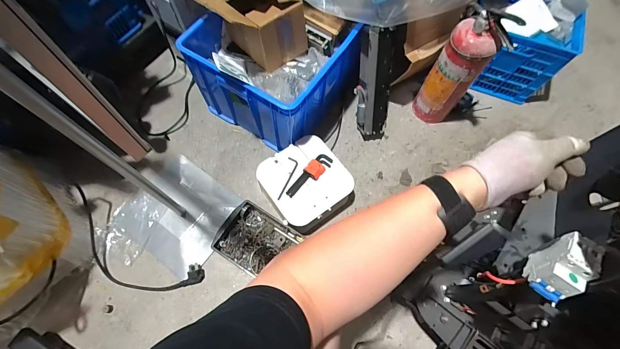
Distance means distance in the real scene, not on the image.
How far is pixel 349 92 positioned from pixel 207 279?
31.36 inches

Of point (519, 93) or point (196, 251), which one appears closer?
point (196, 251)

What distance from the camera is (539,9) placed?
99.6cm

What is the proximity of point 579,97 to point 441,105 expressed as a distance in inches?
25.02

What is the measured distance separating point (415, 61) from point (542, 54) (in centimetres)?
43.8

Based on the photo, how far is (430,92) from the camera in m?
0.986

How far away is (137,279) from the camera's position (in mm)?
852

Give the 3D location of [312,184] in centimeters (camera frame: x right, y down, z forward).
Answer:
(0.6, 3.1, 87.4)

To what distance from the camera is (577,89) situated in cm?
116.1

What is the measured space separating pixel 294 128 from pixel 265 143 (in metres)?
0.190

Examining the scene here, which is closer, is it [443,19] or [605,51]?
[443,19]

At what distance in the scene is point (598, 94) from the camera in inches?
45.31

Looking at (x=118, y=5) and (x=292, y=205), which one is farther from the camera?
(x=118, y=5)

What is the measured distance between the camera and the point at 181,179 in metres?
0.998

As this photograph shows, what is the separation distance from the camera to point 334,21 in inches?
35.71

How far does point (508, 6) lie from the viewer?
3.344 feet

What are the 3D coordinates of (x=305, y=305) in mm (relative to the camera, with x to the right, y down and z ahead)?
(-4, 127, 280)

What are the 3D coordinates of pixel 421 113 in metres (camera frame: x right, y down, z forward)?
(0.420, -0.230, 1.091)

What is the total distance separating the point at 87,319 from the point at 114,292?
0.091m

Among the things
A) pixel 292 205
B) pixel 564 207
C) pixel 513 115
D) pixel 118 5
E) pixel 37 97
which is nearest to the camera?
pixel 37 97

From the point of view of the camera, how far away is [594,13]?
133.5cm

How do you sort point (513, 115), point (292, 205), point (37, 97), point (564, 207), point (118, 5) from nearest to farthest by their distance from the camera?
1. point (37, 97)
2. point (564, 207)
3. point (292, 205)
4. point (118, 5)
5. point (513, 115)

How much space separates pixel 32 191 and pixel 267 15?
78.2 centimetres
